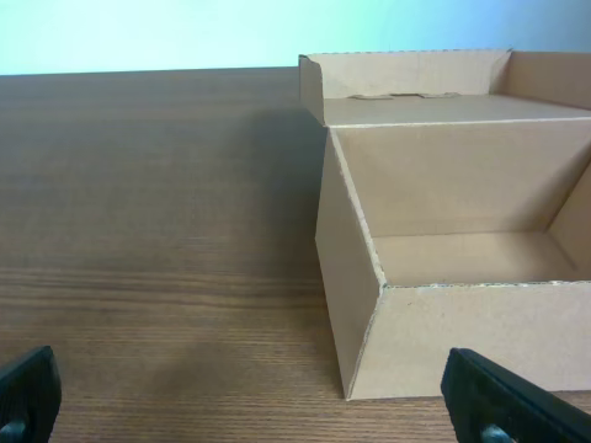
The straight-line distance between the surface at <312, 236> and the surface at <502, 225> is 15 cm.
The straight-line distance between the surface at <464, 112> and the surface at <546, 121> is 5 cm.
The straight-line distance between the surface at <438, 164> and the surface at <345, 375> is 16 cm.
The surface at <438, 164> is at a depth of 29 cm.
